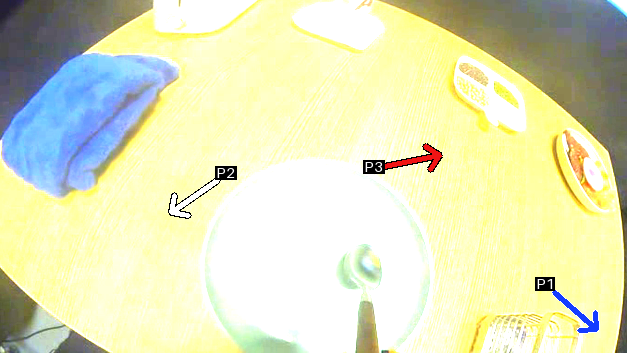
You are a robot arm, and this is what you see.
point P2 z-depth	254mm.
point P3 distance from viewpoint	365mm.
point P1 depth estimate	277mm.
